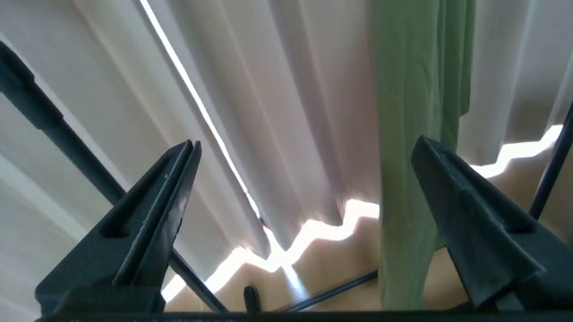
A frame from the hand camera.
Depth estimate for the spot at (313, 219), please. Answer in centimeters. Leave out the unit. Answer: 82.9
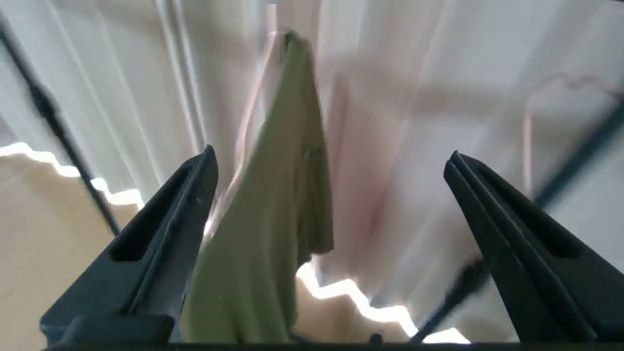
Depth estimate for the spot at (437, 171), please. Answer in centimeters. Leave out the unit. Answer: 62.3
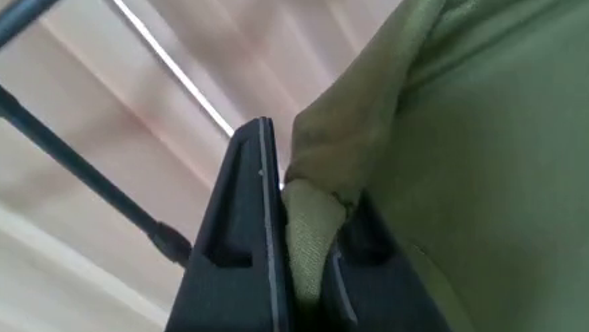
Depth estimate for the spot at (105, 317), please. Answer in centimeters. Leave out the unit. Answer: 88.2
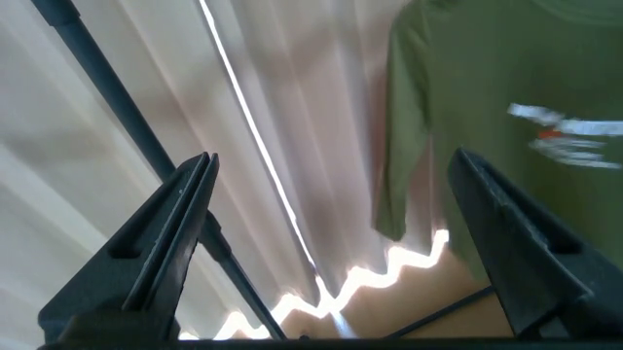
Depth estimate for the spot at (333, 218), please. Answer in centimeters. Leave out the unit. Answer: 76.9
